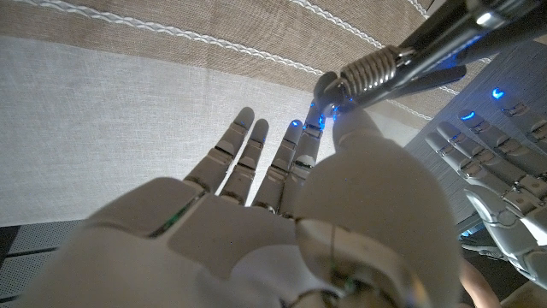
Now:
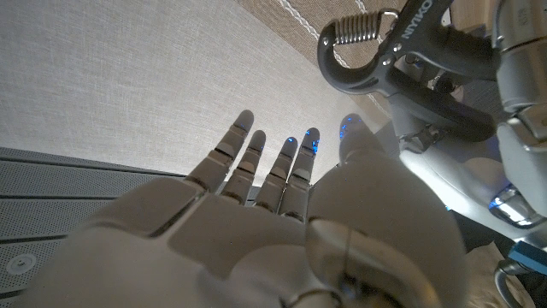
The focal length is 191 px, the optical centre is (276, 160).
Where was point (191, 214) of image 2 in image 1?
on the gripper
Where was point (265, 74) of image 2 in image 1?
[290, 113]
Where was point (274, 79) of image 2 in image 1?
[299, 114]
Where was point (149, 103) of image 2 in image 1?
[201, 158]
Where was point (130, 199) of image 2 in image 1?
on the gripper
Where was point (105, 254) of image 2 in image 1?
on the gripper
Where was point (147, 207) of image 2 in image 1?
on the gripper
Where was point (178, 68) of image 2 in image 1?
[219, 129]
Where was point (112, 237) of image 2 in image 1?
on the gripper
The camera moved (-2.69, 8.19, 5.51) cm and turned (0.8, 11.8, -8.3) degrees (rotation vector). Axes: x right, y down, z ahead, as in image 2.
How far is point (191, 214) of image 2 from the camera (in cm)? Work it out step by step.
Same point in image 1: it moves with the camera, so can't triangulate
Estimated depth ~ 6.1 cm
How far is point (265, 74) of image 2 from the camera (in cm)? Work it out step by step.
Same point in image 1: (290, 113)
Lens distortion: small, but non-square pixels can throw off triangulation
Estimated depth ~ 46.9 cm
